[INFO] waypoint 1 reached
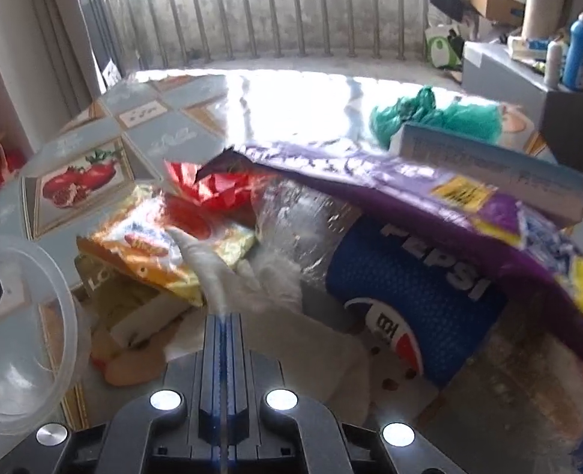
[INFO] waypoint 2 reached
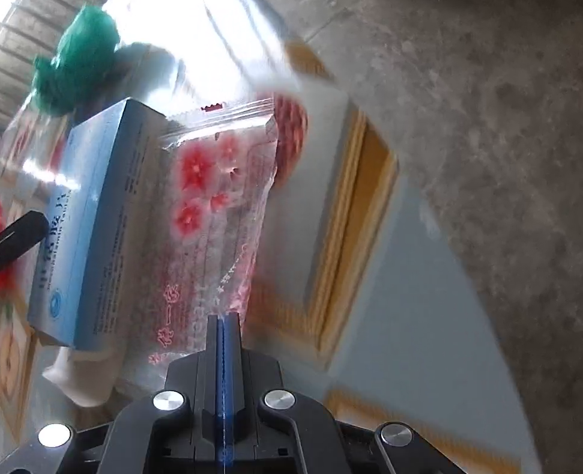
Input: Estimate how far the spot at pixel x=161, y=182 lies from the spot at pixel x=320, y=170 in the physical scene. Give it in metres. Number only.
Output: 0.086
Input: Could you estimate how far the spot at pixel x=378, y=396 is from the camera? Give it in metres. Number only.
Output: 0.103
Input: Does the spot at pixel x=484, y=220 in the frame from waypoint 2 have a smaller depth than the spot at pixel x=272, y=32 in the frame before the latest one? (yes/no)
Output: Yes.
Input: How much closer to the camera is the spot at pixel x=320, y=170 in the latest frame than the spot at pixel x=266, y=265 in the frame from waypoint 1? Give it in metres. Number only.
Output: 0.101
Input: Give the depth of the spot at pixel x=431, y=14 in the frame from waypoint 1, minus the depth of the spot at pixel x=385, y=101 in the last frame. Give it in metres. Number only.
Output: 1.069
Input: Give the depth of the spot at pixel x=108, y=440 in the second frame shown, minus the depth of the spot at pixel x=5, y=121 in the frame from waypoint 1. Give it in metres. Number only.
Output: -0.831
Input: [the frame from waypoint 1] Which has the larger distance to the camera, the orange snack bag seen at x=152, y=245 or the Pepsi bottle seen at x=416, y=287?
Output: orange snack bag
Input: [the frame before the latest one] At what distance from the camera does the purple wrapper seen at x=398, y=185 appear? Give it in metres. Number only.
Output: 0.141
